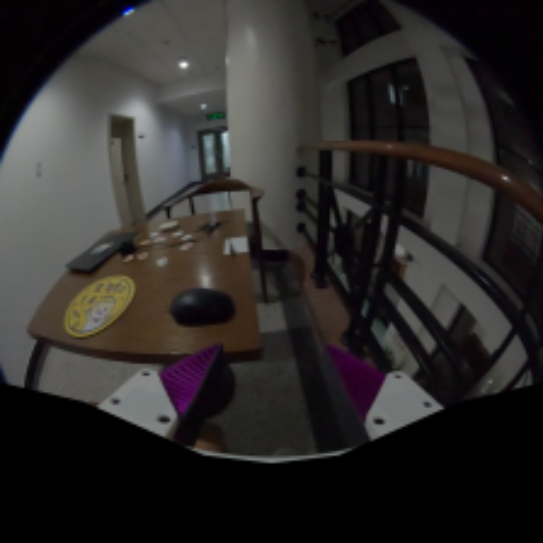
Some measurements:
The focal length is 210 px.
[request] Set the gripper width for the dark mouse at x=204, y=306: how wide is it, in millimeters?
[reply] 59 mm
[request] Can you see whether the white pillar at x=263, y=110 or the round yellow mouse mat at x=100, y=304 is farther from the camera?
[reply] the white pillar
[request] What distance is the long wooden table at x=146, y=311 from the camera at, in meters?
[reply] 0.346 m
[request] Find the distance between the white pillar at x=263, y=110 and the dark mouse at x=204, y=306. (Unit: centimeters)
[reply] 160.9 cm
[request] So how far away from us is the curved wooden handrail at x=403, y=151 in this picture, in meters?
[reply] 0.363 m
